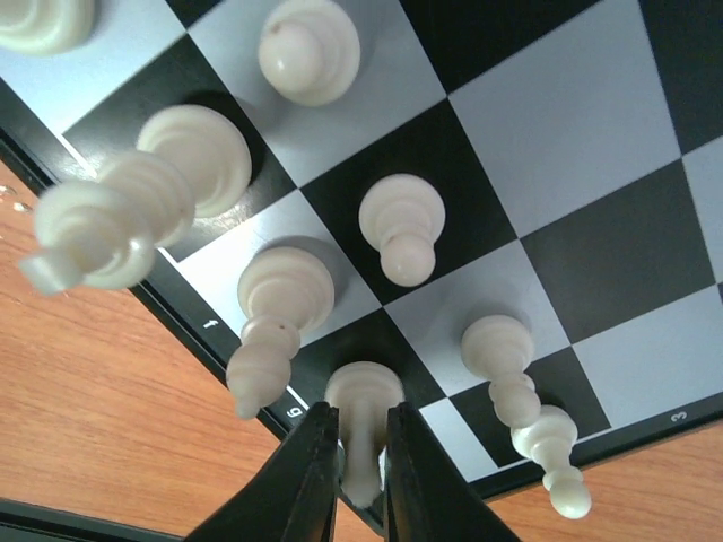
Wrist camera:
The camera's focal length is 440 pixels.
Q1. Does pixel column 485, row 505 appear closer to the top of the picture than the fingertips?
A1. no

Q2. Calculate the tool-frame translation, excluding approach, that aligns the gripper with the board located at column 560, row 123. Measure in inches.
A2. right 1.3 in, up 2.4 in

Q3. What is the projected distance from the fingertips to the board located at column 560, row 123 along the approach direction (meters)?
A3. 0.011 m

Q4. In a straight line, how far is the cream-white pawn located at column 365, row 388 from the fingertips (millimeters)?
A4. 6 mm

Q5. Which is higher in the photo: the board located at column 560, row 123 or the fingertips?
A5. the board located at column 560, row 123

